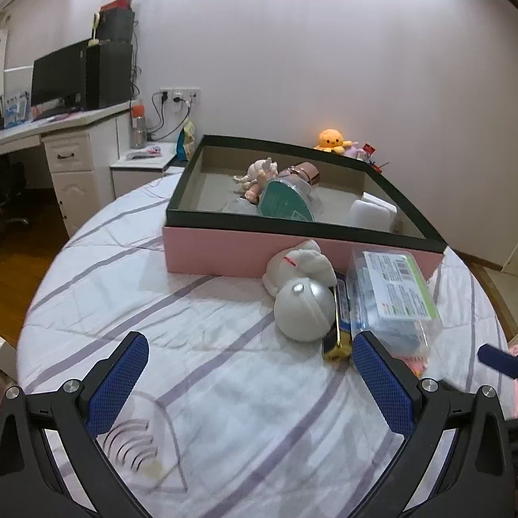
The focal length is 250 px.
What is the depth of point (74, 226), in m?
1.108
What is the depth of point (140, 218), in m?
0.251
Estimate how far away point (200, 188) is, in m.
0.312
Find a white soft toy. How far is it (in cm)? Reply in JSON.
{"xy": [304, 259], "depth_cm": 17.1}
